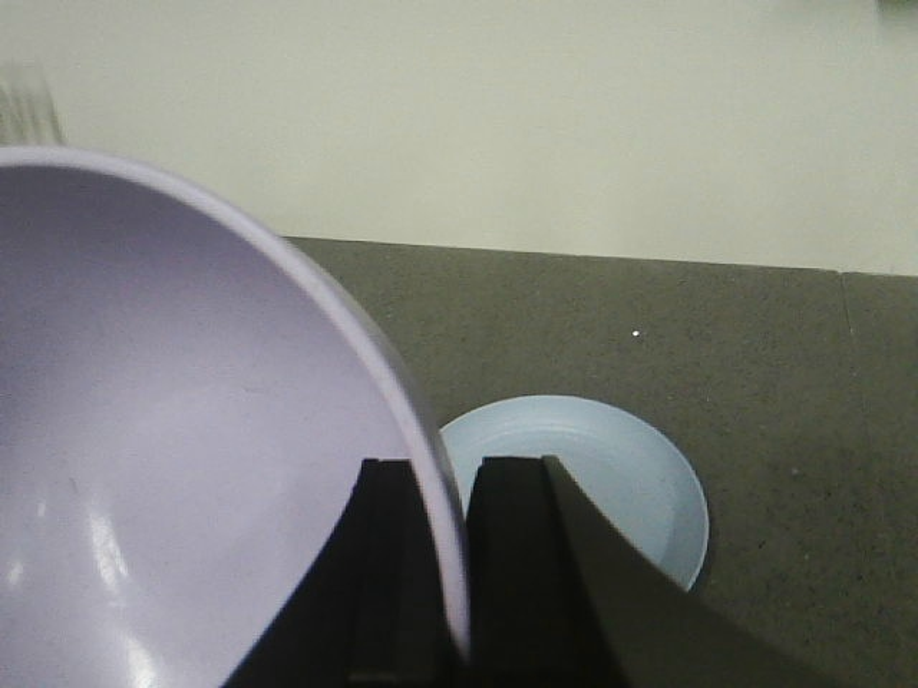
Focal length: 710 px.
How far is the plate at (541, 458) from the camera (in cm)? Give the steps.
Real span ≈ 20.6 cm
Opposite edges: (448, 424), (707, 519)
Span in pixels = √((707 - 448)² + (519 - 424)²) = 276 px
Depth = focal length · real span / span in pixels = 710 · 20.6 / 276 = 53.0 cm
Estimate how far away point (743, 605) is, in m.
0.457
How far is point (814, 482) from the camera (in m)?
0.531
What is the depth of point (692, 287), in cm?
75.6
